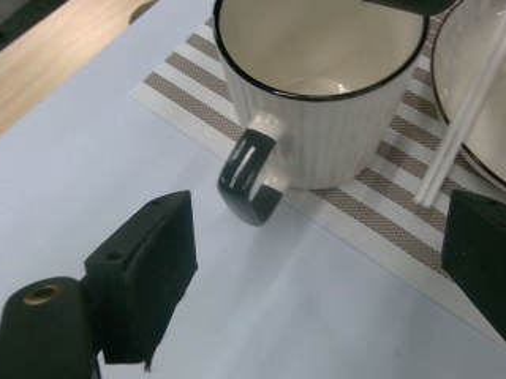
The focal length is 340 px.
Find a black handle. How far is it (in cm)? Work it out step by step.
Location: (249, 157)
Endpoints: (235, 212), (275, 142)
Size in pixels = √((275 − 235)² + (212 − 142)²) = 81 px
Physical size ≈ 3.3 cm
Depth = focal length × physical size / size in pixels = 340 × 3.3 / 81 = 13.9 cm
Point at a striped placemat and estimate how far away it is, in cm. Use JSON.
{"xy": [364, 209], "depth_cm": 20.8}
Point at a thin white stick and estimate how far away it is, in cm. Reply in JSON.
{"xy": [472, 103], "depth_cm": 19.2}
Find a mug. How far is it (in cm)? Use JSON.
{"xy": [318, 56], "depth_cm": 22.0}
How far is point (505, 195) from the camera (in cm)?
20.9
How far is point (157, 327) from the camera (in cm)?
7.4
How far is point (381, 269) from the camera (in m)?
0.20
